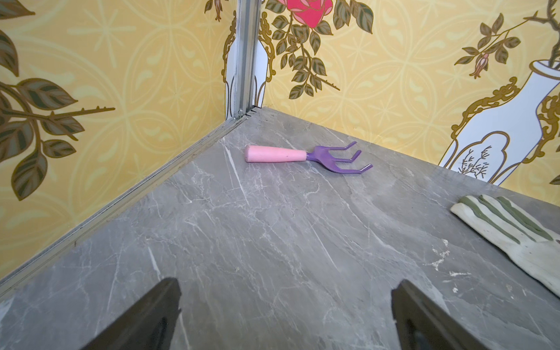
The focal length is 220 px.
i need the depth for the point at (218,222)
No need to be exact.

Its depth is about 26 cm.

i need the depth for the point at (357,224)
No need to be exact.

Its depth is about 30 cm.

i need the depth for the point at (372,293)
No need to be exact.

Its depth is about 23 cm.

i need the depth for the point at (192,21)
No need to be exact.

Its depth is about 33 cm.

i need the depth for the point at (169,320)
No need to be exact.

Its depth is about 10 cm.

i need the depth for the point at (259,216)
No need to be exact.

Its depth is about 28 cm.

